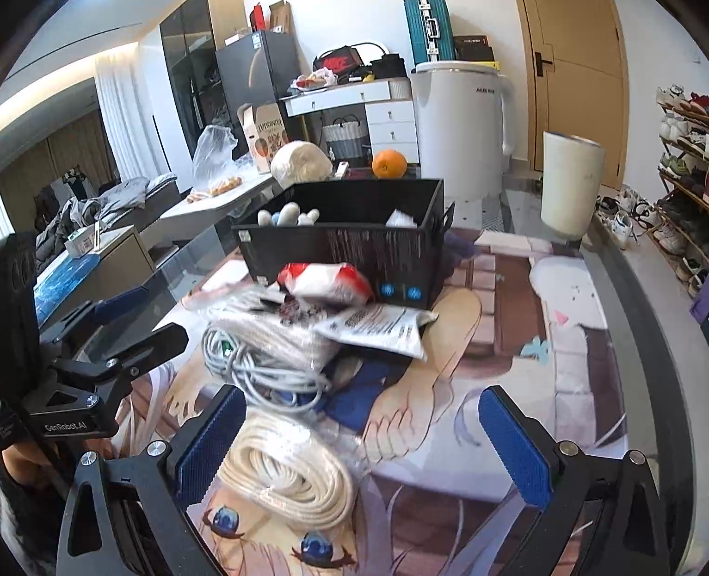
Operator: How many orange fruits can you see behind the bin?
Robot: One
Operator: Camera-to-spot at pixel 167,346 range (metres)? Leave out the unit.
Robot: 0.129
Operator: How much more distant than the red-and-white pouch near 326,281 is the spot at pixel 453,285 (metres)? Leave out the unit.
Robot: 0.059
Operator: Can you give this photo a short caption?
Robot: Black bin and bundled cords on a table
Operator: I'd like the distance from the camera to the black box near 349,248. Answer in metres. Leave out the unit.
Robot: 0.210
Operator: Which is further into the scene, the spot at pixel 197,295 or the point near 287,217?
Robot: spot at pixel 197,295
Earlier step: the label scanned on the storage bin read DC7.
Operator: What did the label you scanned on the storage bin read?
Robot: The label on the storage bin read DC7.
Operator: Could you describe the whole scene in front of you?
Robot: A table covered with a cartoon-style mat holds a black open bin, bagged cords and some small packets, with gripper jaws in the foreground. Behind it are a white desk with drawers, a tall white cylindrical appliance and a wooden door. Shoes fill a rack along the right side of the room.
